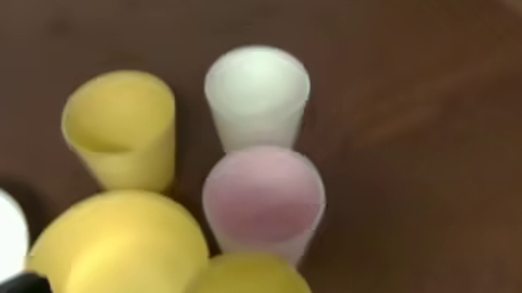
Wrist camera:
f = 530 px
A crop window is centered on the yellow plastic cup @ (118, 110). To re-center it on the pink cup @ (262, 188), which way should it slide, left or right?
Answer:
Right.
Tallying items from right to left across the image, does the pink cup @ (262, 188) get tallied before the yellow plastic cup @ (118, 110)?
Answer:
Yes.
